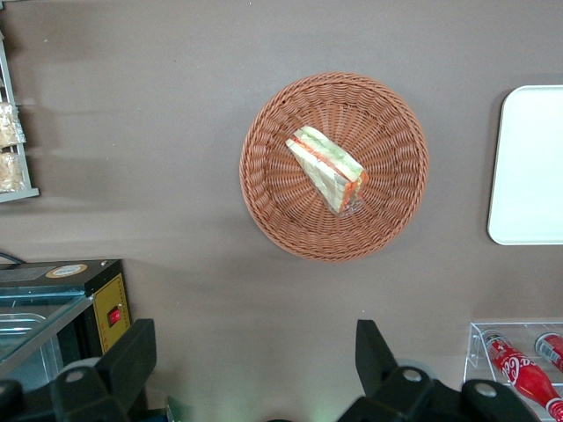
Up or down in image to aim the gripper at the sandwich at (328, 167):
up
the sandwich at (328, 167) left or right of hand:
right
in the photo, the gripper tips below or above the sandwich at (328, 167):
below
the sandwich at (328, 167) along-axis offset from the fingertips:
33.0 cm
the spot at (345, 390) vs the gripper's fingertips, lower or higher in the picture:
lower
